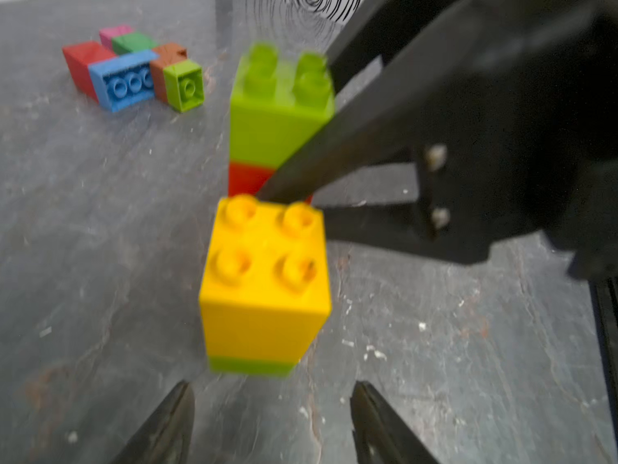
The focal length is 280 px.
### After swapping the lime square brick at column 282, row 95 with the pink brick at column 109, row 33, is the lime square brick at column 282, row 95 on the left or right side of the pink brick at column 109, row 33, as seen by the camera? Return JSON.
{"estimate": "left"}

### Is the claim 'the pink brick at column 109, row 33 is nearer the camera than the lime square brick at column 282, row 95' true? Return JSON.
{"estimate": "no"}

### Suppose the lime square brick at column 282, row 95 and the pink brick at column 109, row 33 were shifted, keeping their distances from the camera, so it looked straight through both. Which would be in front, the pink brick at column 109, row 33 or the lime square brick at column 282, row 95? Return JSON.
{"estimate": "the lime square brick"}

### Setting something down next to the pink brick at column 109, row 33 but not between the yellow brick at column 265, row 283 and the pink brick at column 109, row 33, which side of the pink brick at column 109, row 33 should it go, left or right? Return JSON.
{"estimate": "left"}

